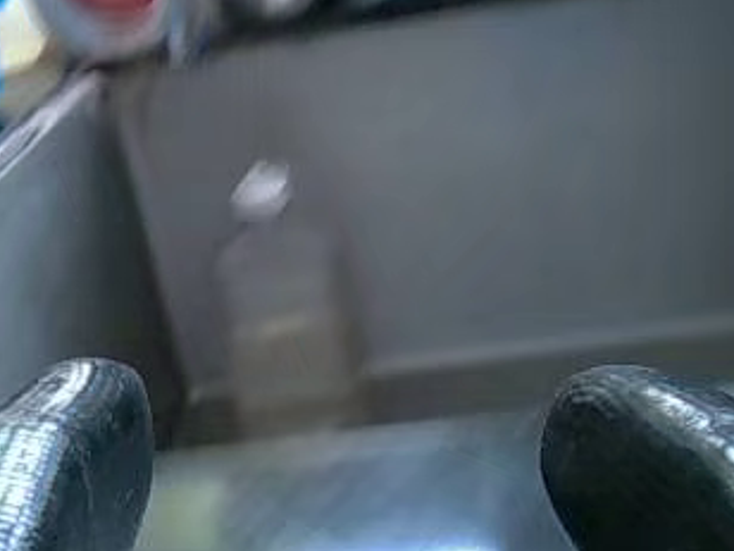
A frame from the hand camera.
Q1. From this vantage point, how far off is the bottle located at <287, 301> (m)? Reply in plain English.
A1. The bottle located at <287, 301> appears at a camera distance of 0.528 m.

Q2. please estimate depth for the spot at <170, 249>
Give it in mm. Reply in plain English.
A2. The z-distance from the camera to the spot at <170, 249> is 583 mm.

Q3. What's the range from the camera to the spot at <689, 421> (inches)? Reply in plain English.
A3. The spot at <689, 421> sits 3.1 in from the camera.

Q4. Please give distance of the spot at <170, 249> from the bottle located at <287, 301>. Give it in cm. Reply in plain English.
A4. The 3D distance between the spot at <170, 249> and the bottle located at <287, 301> comes to 9.9 cm.

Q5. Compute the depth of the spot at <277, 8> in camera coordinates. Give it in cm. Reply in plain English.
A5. Looking through the camera, the spot at <277, 8> is about 53.1 cm away.

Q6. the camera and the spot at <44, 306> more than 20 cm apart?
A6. Yes.

